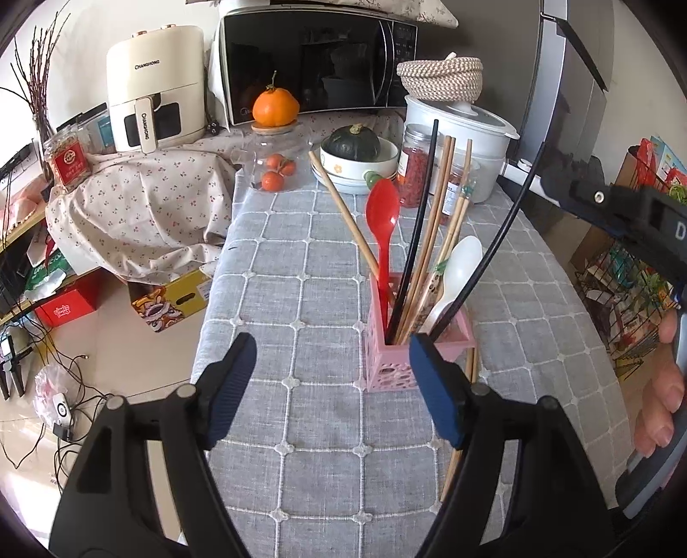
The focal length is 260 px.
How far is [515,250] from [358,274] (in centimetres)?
29.7

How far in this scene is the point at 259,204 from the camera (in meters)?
0.45

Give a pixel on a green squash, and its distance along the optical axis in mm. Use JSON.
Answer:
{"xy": [354, 144], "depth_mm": 429}

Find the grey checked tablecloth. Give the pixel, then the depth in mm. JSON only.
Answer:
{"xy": [301, 266], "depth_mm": 351}

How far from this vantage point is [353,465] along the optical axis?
7.39 inches

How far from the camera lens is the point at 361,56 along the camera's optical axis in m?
0.44

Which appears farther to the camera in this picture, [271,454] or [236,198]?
[236,198]

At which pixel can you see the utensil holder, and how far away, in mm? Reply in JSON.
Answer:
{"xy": [390, 365], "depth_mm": 193}

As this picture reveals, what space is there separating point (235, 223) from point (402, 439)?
0.39m

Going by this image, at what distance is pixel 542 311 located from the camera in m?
0.30

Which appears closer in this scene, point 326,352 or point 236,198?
point 326,352

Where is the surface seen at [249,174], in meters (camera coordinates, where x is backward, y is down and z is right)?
(-0.462, -0.181, -0.155)

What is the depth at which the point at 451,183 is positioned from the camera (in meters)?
0.37

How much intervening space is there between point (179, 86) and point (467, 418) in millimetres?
626

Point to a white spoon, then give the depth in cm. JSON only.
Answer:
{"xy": [457, 271], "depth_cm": 19.1}

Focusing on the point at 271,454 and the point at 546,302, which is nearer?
the point at 271,454

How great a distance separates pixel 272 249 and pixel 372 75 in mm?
471

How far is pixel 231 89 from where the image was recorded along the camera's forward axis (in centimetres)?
38.5

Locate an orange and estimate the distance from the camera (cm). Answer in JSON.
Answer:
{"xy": [275, 105], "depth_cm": 36.4}

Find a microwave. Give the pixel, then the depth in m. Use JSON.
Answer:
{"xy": [318, 65], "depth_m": 0.422}

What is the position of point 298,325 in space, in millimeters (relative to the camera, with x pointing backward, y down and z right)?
(-291, 62, -37)

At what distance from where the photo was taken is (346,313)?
304mm

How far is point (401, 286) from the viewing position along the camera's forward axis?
21.1 centimetres
